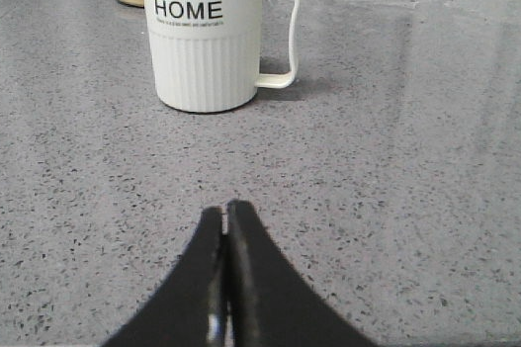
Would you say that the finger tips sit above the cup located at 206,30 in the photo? no
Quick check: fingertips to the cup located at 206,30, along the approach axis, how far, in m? 0.209 m
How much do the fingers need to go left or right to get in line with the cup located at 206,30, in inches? left 0.5 in
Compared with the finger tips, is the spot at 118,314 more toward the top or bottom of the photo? bottom
